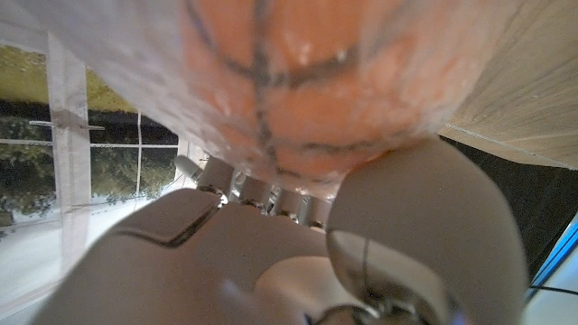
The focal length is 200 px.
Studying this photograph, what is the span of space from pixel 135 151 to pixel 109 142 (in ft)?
0.14

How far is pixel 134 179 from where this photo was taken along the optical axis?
16.93 inches

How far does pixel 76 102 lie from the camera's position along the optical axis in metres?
0.34

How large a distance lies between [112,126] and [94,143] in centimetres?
4.0

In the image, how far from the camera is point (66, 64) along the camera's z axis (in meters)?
0.32

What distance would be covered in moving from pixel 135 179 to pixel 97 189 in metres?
0.06

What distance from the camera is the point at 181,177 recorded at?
20.21 inches

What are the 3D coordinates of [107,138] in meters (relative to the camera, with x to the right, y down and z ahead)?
(-0.347, -0.054, 0.375)

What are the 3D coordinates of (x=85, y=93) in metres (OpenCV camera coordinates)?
(-0.354, -0.120, 0.343)

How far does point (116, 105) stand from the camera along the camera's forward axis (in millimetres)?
378

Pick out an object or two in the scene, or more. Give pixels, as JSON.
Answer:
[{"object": "Bubble Wrap", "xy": [118, 63]}, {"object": "basketball", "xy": [298, 82]}]

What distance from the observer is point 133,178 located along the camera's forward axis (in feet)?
1.40

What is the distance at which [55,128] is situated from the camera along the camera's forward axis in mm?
325

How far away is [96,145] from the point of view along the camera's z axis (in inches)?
14.37
